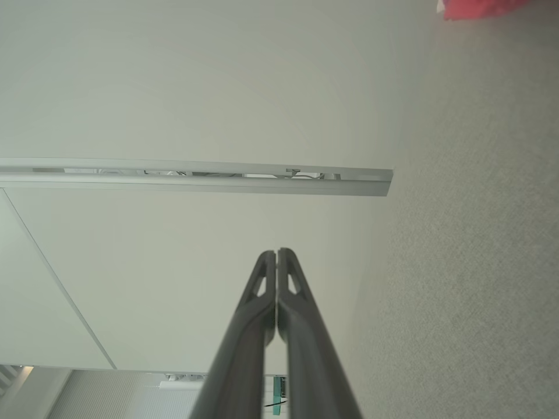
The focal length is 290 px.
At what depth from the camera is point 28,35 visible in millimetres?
541

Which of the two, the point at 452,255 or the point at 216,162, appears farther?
the point at 216,162

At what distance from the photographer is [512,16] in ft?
0.603

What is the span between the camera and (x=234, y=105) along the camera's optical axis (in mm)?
611

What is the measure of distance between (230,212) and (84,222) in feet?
1.321

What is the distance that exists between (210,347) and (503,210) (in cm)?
107.6

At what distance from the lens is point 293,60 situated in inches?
22.27

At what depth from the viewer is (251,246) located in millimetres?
791

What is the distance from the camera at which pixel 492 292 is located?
0.179 metres

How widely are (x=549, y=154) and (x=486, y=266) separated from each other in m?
0.076

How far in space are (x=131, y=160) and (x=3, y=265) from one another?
0.619 meters

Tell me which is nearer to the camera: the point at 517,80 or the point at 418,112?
the point at 517,80

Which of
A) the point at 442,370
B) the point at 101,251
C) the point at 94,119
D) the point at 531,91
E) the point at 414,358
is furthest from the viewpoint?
the point at 101,251

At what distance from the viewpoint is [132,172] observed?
0.694 metres

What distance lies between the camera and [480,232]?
0.643ft

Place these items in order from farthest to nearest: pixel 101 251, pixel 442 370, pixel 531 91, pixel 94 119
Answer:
pixel 101 251, pixel 94 119, pixel 442 370, pixel 531 91

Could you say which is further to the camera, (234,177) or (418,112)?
(234,177)

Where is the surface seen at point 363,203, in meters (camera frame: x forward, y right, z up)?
(0.720, 0.207, 0.013)

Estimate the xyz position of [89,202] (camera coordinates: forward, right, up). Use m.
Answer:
(0.729, -0.488, 0.017)

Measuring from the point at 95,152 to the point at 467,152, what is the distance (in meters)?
0.730

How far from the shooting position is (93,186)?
69.6 cm

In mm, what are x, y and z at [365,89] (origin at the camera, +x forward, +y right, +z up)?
(592, 170, 238)

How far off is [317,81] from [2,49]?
62.5 cm
